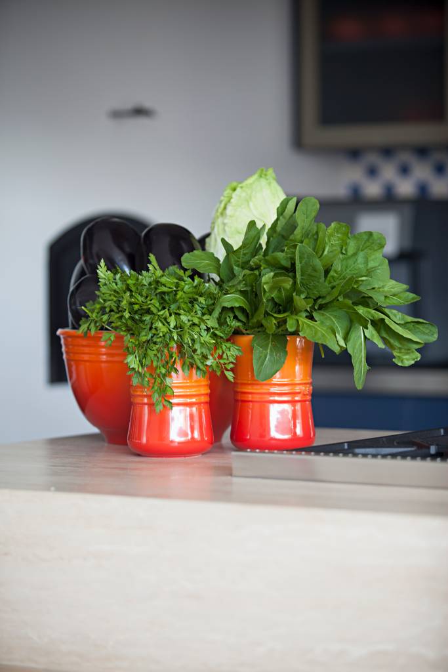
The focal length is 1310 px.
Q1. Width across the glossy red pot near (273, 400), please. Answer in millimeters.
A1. 99 mm

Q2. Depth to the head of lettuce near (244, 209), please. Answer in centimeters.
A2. 179.6 cm

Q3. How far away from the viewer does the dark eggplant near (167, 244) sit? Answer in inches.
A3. 69.9 in

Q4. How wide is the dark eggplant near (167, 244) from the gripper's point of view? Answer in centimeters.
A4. 7.5 cm

